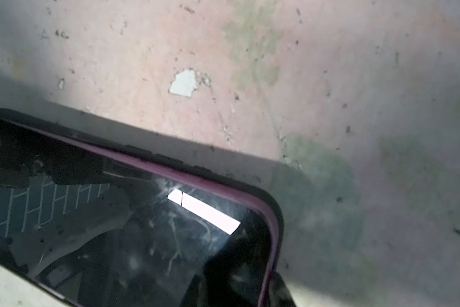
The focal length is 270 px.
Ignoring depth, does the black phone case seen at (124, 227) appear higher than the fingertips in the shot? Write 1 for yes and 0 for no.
1

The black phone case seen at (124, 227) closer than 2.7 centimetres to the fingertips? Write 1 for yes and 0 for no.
0

